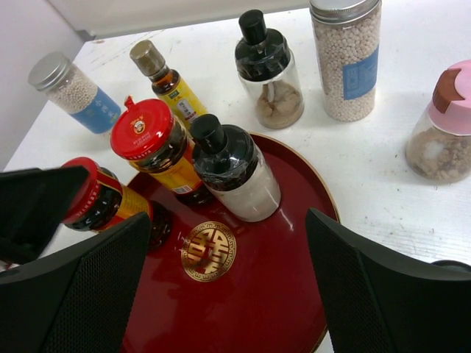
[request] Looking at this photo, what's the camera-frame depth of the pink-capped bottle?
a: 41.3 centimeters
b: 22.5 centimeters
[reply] b
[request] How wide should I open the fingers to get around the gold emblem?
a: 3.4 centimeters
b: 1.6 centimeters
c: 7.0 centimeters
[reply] c
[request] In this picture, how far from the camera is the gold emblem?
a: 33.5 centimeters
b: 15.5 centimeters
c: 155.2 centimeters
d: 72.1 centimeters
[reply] a
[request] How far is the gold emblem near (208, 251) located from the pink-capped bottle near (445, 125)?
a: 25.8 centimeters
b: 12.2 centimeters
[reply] a
